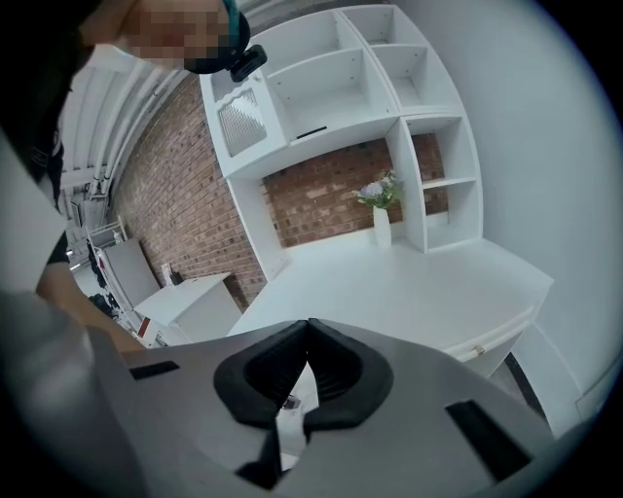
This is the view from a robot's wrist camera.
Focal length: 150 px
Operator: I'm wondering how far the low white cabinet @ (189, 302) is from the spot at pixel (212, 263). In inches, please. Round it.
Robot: 17 inches
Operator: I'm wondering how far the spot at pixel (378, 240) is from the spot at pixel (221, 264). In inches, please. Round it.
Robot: 45 inches
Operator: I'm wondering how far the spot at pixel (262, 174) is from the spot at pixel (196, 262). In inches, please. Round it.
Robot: 42 inches
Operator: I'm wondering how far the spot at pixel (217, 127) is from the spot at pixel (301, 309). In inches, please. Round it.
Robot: 30 inches
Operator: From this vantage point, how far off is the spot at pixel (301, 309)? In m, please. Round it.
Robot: 0.44 metres
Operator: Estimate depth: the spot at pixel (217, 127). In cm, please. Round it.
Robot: 45 centimetres
